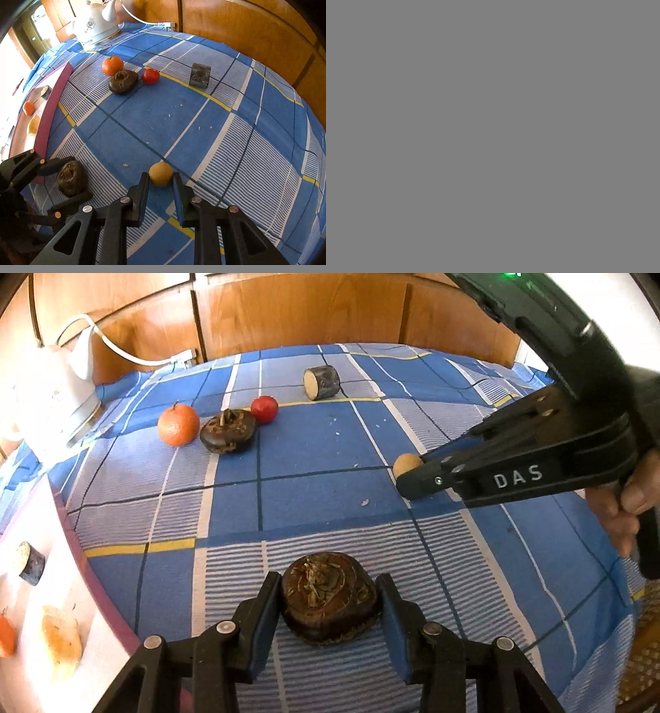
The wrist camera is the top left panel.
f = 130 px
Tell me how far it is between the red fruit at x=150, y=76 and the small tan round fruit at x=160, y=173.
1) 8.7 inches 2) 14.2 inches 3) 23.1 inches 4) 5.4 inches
4
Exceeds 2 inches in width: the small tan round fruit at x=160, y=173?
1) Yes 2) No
2
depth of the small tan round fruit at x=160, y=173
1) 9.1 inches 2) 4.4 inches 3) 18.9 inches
2
